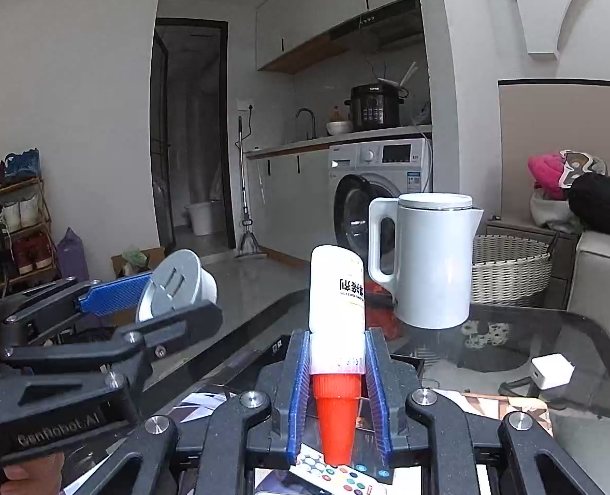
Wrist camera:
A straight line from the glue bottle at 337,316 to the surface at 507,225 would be 1.3 meters long.
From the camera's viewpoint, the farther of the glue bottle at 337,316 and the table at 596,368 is the table.
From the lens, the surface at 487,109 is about 1.2 meters away.
